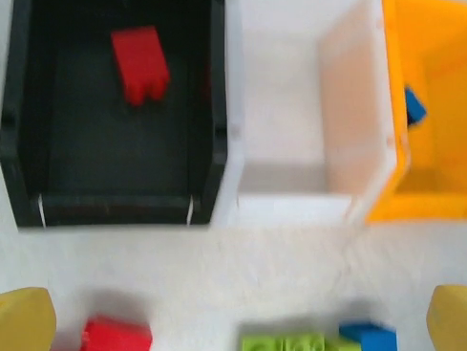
Q: With pixel x growing to the right, is the gripper's x-coordinate smaller or larger than the blue brick at 413,108's in the camera image?
A: smaller
Q: Should an alarm that triggers when the blue brick at 413,108 is left of the gripper in the camera view stay silent?
A: yes
